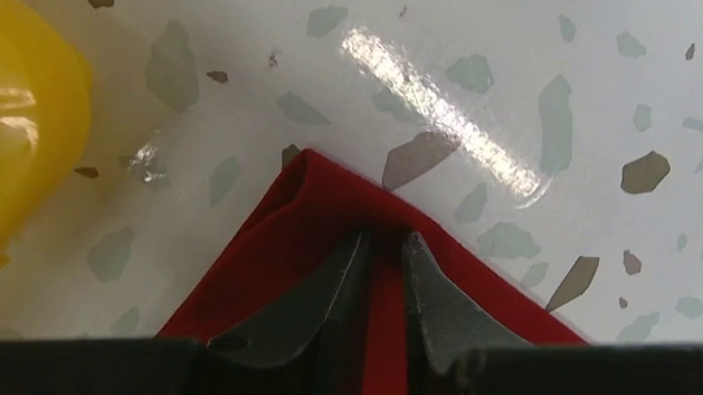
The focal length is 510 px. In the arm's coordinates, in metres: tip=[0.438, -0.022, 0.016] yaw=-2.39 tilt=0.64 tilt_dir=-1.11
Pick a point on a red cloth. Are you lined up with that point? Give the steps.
Red cloth: pixel (319, 202)
Going straight down, the gripper lands at: (382, 237)
Offset right in the picture ≈ -0.018 m
Offset up in the picture ≈ 0.013 m
Picture right, in the arm's axes = (cos(yaw), sin(yaw)) = (cos(-2.39), sin(-2.39)) = (-0.731, -0.683)
Picture up, in the arm's axes = (-sin(yaw), cos(yaw)) = (0.683, -0.731)
Move = offset right × picture right + offset up × picture up = -0.018 × (-0.731, -0.683) + 0.013 × (0.683, -0.731) = (0.022, 0.003) m
Target = tip + move = (0.438, -0.022) + (0.022, 0.003) = (0.460, -0.019) m
Distance to move = √(0.022² + 0.003²) = 0.022 m
Lined up (within 0.02 m)? 0.022 ≥ 0.02, so no
